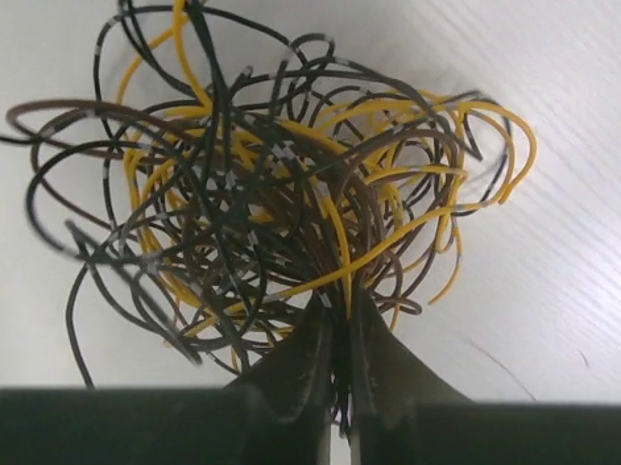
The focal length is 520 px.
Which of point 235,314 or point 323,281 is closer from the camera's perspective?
point 323,281

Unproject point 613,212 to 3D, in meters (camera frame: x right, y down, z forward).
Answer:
(0.119, -0.008, 0.193)

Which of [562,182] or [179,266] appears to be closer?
[179,266]

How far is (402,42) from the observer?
177 millimetres

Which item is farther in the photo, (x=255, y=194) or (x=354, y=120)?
(x=354, y=120)

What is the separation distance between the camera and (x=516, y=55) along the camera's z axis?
0.176 meters

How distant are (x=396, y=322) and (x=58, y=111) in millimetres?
154

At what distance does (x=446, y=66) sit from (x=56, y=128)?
0.142 m

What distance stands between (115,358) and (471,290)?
163mm

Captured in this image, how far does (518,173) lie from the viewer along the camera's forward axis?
7.35 inches

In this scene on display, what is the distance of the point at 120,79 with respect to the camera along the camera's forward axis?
0.623 ft

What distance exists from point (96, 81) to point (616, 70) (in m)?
0.184

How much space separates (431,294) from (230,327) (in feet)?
0.303

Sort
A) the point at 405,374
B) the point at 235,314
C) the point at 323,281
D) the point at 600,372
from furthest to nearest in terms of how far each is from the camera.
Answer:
the point at 600,372, the point at 235,314, the point at 323,281, the point at 405,374

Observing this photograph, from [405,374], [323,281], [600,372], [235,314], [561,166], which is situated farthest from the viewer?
[600,372]

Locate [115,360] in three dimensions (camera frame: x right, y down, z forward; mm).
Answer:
(-89, 59, 240)

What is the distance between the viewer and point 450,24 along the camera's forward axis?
0.174 meters

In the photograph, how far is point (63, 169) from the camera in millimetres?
203

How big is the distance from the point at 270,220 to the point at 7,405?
11.4 centimetres

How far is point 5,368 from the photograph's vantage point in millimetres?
247

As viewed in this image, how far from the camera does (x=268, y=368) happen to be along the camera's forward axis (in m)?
0.090

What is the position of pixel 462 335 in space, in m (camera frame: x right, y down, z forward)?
(0.067, 0.045, 0.219)

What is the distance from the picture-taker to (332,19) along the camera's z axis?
177 mm
